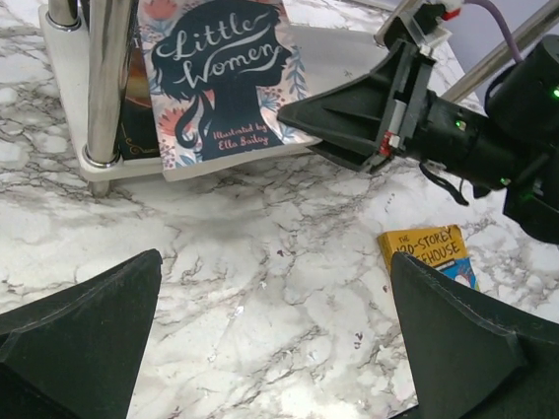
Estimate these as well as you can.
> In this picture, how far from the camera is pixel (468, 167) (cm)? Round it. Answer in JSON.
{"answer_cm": 32}
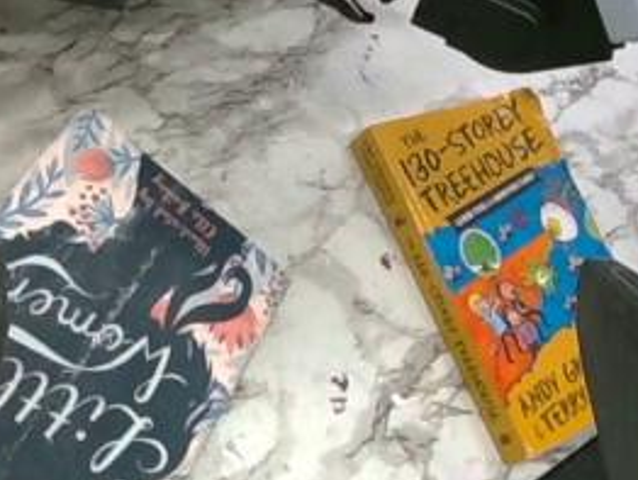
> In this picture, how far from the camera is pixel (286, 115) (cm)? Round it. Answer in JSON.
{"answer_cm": 53}
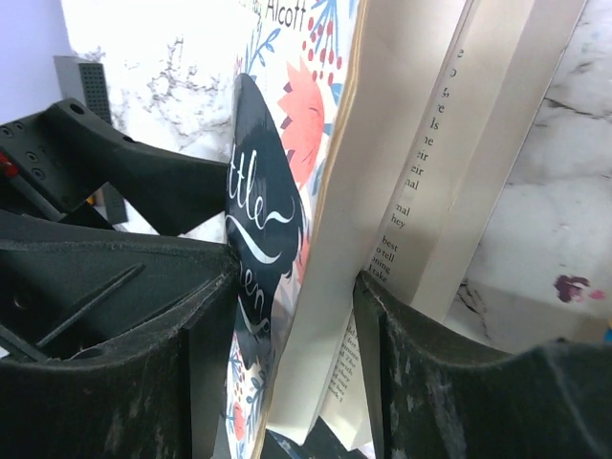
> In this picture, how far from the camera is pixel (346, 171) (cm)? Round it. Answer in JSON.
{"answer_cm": 10}
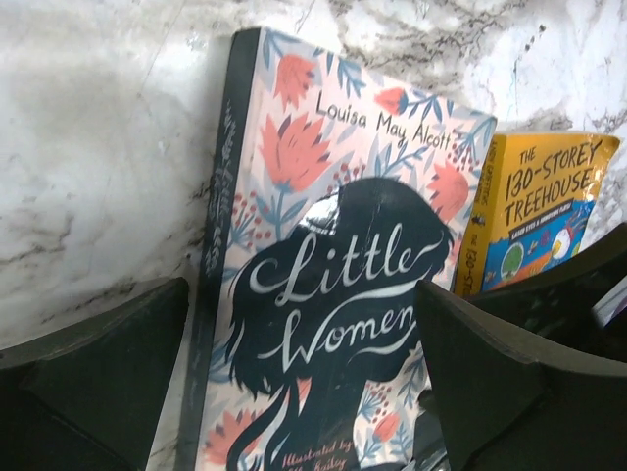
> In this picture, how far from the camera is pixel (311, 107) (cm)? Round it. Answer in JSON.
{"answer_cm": 13}
